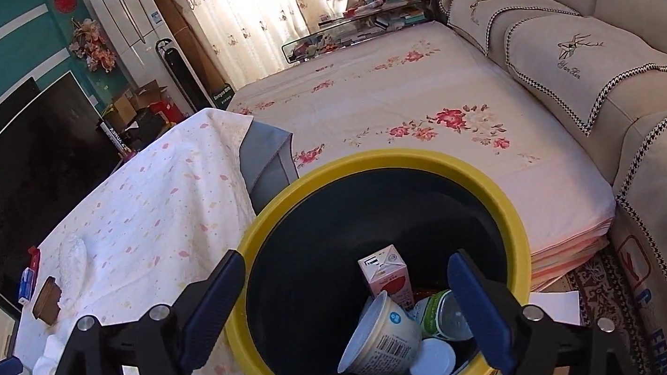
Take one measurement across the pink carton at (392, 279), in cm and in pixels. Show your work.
Real span ~ 4.7 cm
Edges: (370, 290), (408, 272)
Span in pixels = sqrt((408 - 370)**2 + (290 - 272)**2) = 42 px
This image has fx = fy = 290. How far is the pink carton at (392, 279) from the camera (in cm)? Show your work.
Distance = focal length * real span / span in pixels = 290 * 4.7 / 42 = 32.5 cm
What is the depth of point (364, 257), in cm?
33.2
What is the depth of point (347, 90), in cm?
152.7
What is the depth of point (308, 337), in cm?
27.0
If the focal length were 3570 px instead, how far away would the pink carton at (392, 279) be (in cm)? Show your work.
Distance = focal length * real span / span in pixels = 3570 * 4.7 / 42 = 399.5 cm
